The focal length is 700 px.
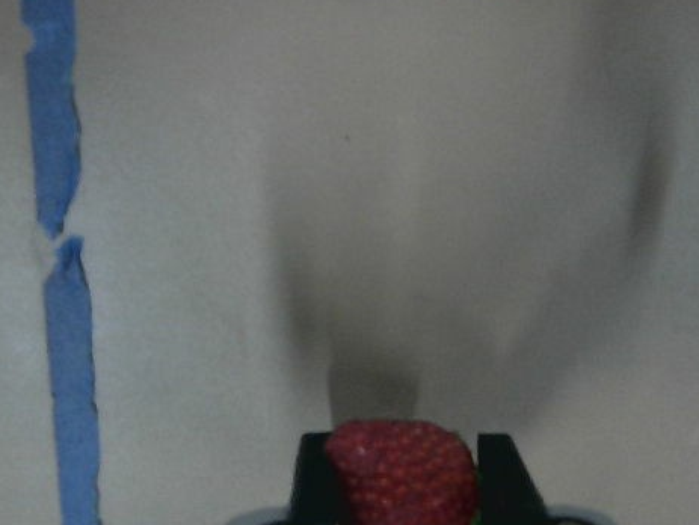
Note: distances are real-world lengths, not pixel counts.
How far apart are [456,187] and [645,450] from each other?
8.5 centimetres

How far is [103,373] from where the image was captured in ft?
0.520

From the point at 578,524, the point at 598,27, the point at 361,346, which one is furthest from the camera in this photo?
the point at 361,346

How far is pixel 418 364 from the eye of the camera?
164mm

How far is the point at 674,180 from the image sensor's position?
0.501ft

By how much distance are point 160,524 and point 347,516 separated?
5.8cm

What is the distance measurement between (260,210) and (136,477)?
72mm

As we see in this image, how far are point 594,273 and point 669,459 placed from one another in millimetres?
57

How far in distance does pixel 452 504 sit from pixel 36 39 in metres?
0.120

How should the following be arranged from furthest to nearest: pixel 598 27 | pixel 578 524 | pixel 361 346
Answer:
pixel 361 346
pixel 598 27
pixel 578 524

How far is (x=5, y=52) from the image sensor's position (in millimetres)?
133

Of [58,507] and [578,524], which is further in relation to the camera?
[58,507]

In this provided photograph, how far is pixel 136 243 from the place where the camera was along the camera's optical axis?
14.9 centimetres

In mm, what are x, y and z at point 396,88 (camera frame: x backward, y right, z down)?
(-142, 10, -36)

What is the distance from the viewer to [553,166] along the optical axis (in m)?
0.150

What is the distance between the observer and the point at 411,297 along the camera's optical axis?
0.518 feet

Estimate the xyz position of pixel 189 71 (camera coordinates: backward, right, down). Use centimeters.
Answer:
(-13.7, -3.2, -3.8)

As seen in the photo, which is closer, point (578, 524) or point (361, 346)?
point (578, 524)

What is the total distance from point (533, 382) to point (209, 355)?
0.250ft

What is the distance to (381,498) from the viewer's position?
5.43 inches

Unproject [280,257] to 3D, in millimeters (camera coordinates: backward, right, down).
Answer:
(-152, -15, -1)

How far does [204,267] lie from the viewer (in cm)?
15.2

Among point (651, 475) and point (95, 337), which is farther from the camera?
point (651, 475)
